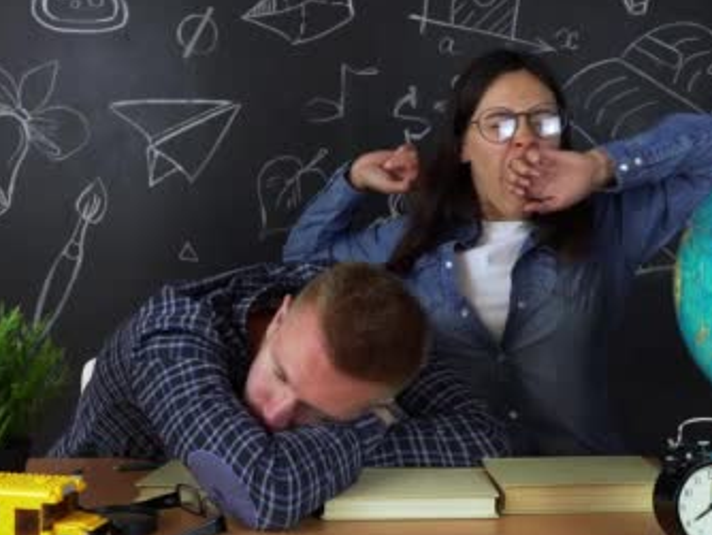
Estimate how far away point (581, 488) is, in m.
1.60
